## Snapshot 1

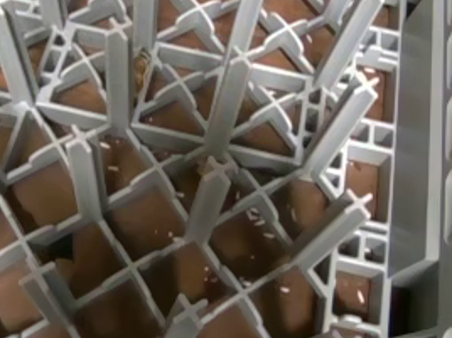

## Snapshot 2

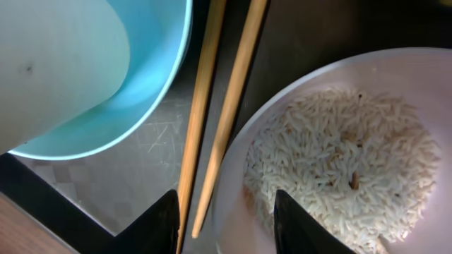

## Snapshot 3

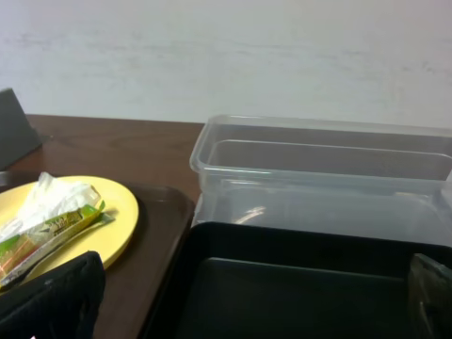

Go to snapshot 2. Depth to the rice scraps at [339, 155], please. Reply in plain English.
The distance between the lens and the rice scraps at [339, 155] is 11.4 centimeters.

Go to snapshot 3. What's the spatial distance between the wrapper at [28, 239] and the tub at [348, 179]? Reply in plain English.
The tub at [348, 179] lies at a distance from the wrapper at [28, 239] of about 30.6 centimeters.

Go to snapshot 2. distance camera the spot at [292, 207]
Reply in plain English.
The camera depth at the spot at [292, 207] is 7.5 centimeters.

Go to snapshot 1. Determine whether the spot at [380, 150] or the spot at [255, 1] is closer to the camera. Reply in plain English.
Of the spot at [380, 150] and the spot at [255, 1], nearest the camera position is the spot at [255, 1].

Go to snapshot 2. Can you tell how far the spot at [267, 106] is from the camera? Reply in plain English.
Along the camera's viewing axis, the spot at [267, 106] is 11.6 centimeters out.

